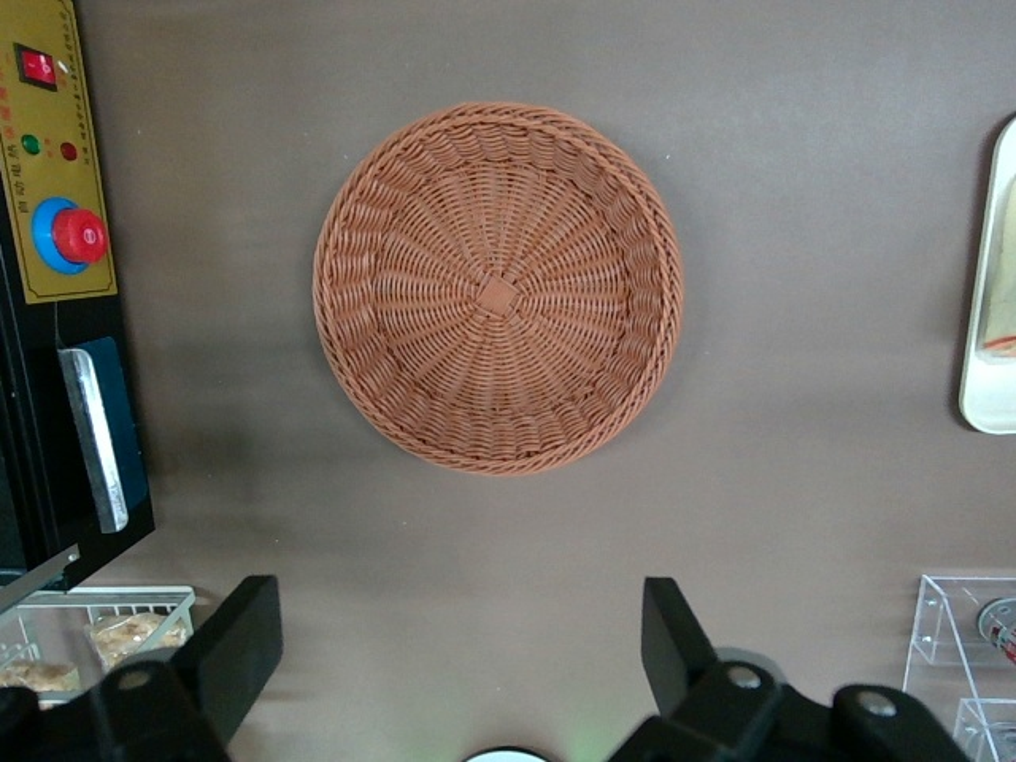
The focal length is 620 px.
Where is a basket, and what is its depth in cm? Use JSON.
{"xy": [499, 292], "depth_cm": 52.5}
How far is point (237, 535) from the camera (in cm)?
62.6
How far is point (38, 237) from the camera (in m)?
0.452
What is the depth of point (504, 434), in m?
0.543
